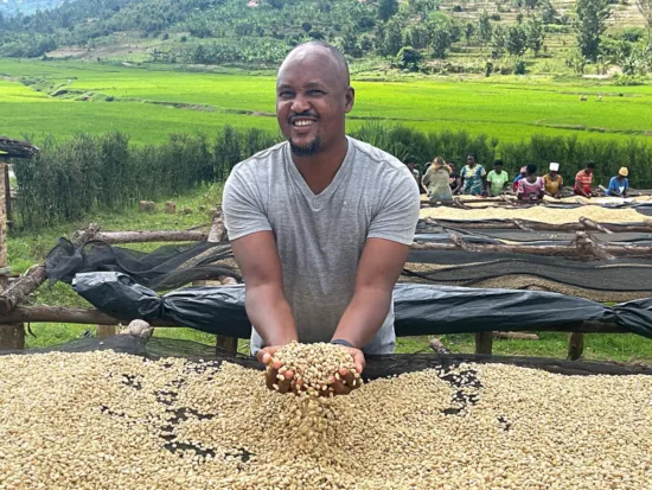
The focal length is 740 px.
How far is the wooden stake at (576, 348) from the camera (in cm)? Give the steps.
Opposite edges: (577, 332), (574, 360)
True size ≈ 19.1 cm
Size in the image = √((577 - 574)² + (360 - 332)²) = 28 px
Distance from the camera = focal length · true size / size in the image = 740 · 19.1 / 28 = 504.8 cm
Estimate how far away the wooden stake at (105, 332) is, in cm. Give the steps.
Opposite edges: (96, 331), (116, 331)
True size ≈ 14.8 cm
Size in the image = 116 - 96 = 20 px
Distance from the camera = focal length · true size / size in the image = 740 · 14.8 / 20 = 547.6 cm
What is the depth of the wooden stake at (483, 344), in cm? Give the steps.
Opposite edges: (484, 331), (484, 354)
True size ≈ 12.8 cm
Size in the image = 354 - 331 = 23 px
Distance from the camera = focal length · true size / size in the image = 740 · 12.8 / 23 = 411.8 cm
